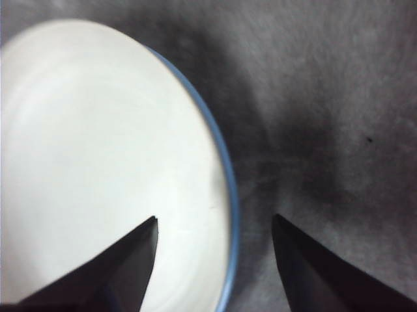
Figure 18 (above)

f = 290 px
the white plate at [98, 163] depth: 18 cm
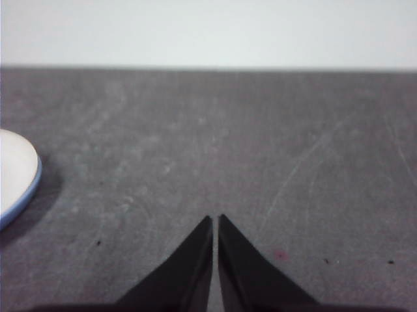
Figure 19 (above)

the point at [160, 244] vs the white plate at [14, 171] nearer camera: The point at [160, 244]
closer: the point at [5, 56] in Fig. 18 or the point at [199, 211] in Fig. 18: The point at [199, 211] in Fig. 18
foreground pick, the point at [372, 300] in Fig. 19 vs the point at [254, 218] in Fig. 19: The point at [372, 300] in Fig. 19
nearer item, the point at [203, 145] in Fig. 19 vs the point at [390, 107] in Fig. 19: The point at [203, 145] in Fig. 19
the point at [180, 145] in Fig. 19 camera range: 40 cm
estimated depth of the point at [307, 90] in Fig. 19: 58 cm
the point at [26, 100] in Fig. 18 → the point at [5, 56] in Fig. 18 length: 3 cm
